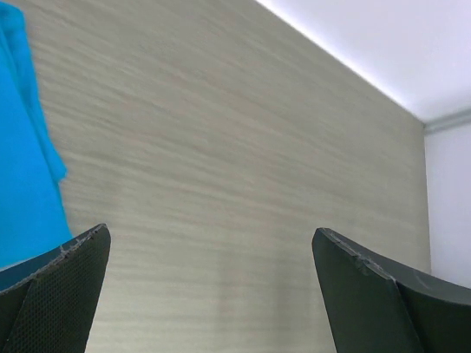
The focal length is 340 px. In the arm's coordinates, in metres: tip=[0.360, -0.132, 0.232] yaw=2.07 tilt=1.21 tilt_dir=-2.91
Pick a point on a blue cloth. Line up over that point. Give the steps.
Blue cloth: pixel (4, 168)
Going straight down, the gripper lands at: (83, 260)
Error right in the image ≈ -0.074 m
Error up in the image ≈ 0.073 m
Image right, in the arm's axes = (cos(yaw), sin(yaw)) = (cos(2.07), sin(2.07)) = (-0.479, 0.878)
Image up, in the arm's axes = (-sin(yaw), cos(yaw)) = (-0.878, -0.479)
Move = error right × image right + error up × image up = -0.074 × (-0.479, 0.878) + 0.073 × (-0.878, -0.479) = (-0.029, -0.100) m
Target = tip + move = (0.360, -0.132) + (-0.029, -0.100) = (0.331, -0.232) m
Length of the move = √((-0.029)² + (-0.100)²) = 0.104 m
Lined up already (within 0.02 m)? 0.104 ≥ 0.02, so no
